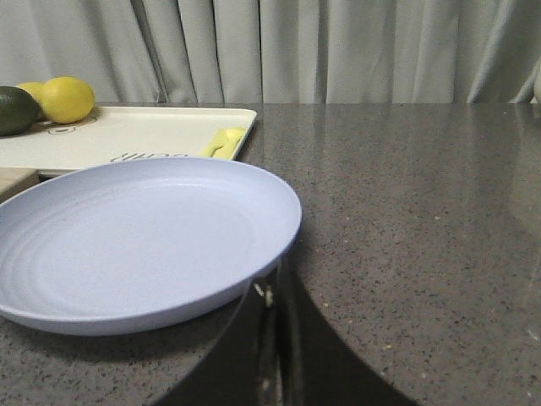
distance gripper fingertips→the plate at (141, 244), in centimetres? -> 21.8
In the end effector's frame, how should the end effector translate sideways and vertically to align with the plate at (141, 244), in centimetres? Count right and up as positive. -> (-9.9, -7.5)
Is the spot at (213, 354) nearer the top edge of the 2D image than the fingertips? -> no
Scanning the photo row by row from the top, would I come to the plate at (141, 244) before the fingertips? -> yes
